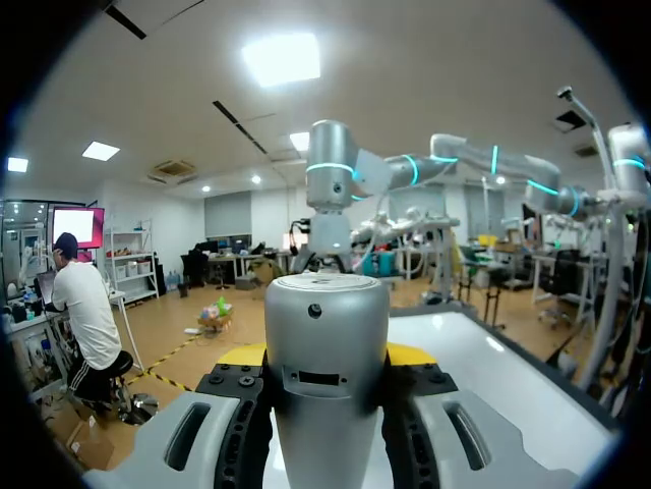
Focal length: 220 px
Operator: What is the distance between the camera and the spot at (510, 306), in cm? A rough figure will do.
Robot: It's 231cm away.
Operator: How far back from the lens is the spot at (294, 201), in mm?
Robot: I'd say 5133mm.
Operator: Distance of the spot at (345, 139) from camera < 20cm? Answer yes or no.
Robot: No.
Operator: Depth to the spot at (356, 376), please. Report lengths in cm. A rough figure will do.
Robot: It's 7cm away.
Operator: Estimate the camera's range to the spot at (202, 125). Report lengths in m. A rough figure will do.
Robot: Depth: 2.06m.
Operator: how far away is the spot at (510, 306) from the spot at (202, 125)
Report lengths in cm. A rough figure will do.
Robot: Close to 494cm.
